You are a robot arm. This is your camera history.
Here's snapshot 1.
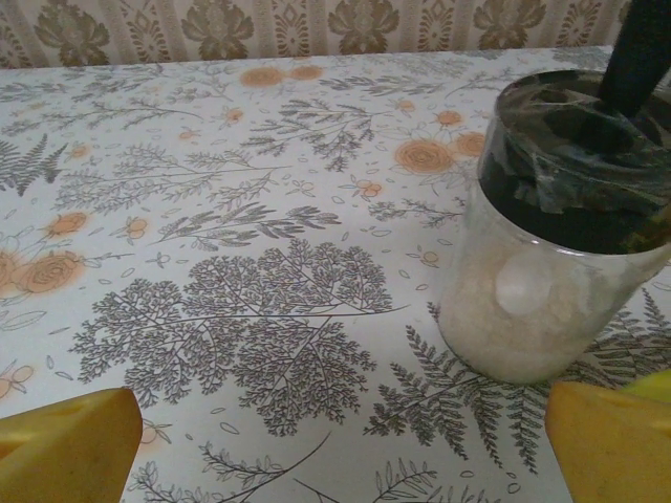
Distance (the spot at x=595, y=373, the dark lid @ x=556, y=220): 4.2 inches
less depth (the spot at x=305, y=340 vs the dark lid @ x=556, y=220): the dark lid @ x=556, y=220
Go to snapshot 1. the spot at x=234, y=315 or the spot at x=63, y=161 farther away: the spot at x=63, y=161
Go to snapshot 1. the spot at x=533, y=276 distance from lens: 5.1 inches
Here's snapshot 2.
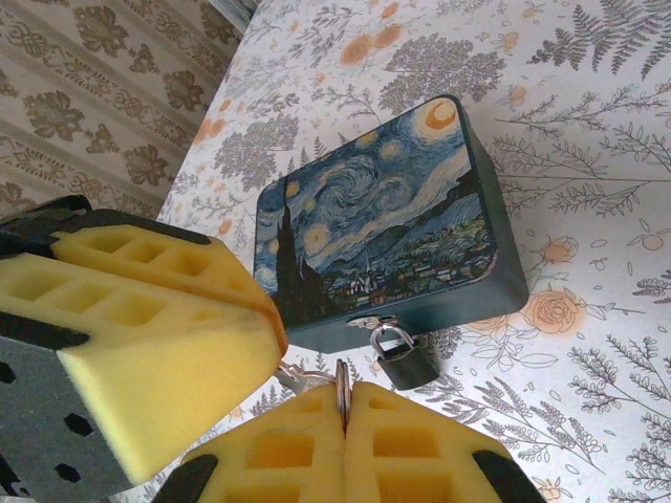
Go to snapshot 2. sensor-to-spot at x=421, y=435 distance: 2.8 inches
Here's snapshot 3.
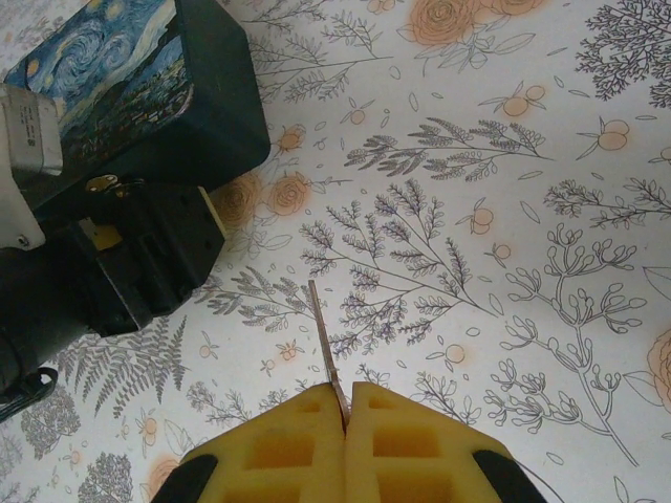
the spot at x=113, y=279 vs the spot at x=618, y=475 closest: the spot at x=618, y=475
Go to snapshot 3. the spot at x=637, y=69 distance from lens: 7.4 inches
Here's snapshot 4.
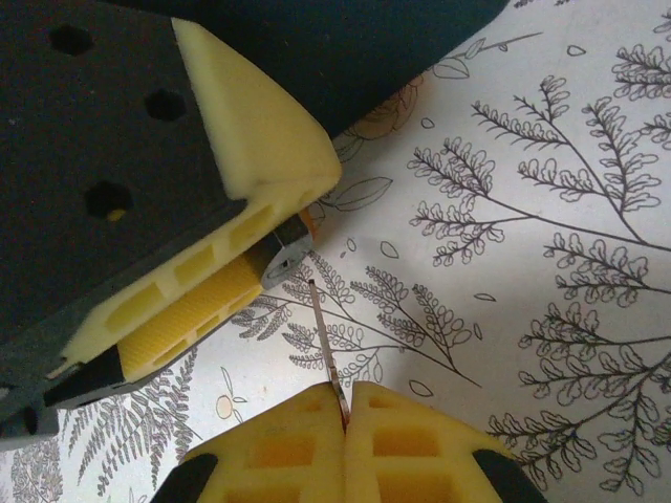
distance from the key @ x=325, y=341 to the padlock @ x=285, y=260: 1.3 inches
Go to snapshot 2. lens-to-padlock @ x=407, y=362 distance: 10.3 inches
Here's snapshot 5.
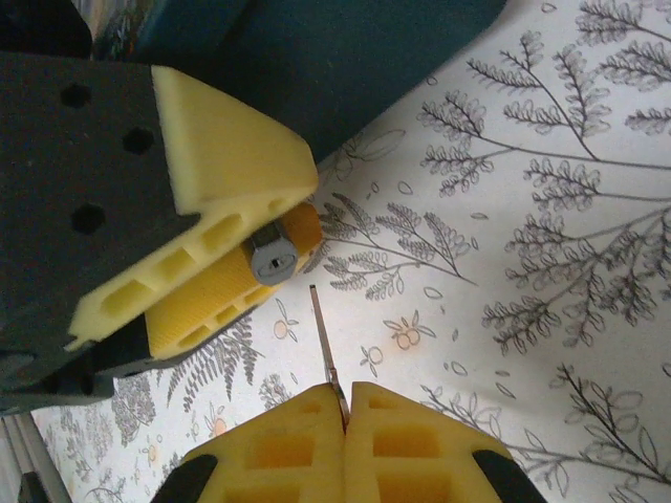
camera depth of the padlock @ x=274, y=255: 4.1 inches
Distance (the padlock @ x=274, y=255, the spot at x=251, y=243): 0.3 inches
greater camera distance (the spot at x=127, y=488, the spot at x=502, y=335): the spot at x=127, y=488
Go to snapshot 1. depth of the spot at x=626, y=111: 4.2 inches
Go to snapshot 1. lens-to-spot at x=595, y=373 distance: 7.0 inches
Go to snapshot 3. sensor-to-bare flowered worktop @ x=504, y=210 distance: 8.0 inches
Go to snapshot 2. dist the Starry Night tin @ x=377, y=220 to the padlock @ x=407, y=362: 3.7 inches
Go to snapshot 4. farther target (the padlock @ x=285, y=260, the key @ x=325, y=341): the key
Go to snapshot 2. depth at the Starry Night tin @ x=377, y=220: 10.0 inches
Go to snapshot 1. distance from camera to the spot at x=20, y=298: 8.4 inches
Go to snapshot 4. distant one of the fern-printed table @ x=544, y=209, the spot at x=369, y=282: the spot at x=369, y=282
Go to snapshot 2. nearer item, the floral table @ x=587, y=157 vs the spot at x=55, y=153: the floral table @ x=587, y=157
